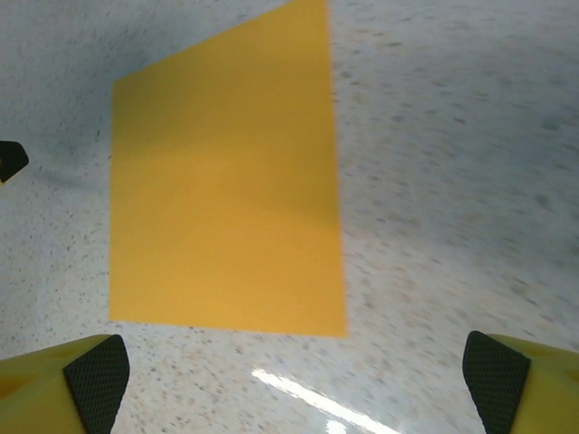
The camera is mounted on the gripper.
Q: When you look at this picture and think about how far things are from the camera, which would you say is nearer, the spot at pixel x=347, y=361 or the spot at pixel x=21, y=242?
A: the spot at pixel x=347, y=361
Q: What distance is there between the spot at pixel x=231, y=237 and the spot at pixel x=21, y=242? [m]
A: 0.268 meters
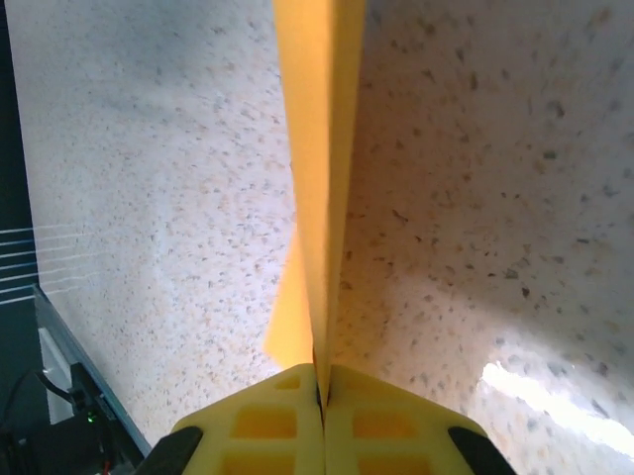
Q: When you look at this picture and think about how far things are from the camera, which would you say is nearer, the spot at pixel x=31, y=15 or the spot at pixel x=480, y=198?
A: the spot at pixel x=480, y=198
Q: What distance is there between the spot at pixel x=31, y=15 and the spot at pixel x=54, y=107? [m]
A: 0.099 meters
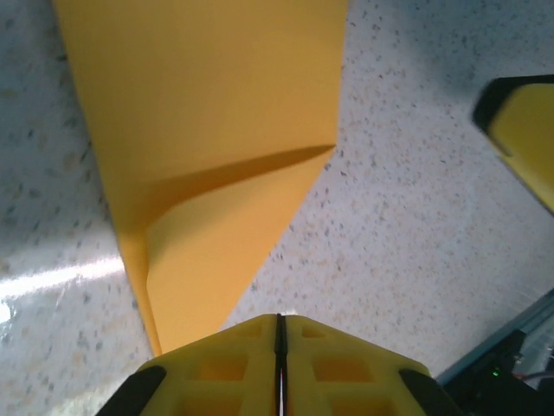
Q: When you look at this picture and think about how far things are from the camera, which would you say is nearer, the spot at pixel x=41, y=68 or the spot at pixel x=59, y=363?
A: the spot at pixel x=41, y=68
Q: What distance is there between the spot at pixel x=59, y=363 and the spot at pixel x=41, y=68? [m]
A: 0.097 meters
